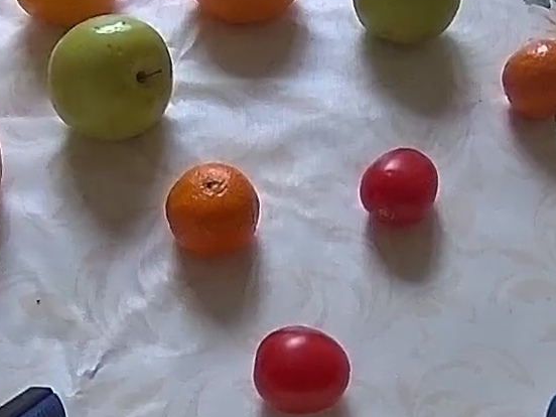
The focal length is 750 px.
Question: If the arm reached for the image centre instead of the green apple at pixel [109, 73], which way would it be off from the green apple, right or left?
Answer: right

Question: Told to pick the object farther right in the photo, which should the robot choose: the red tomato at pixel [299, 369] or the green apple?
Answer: the red tomato

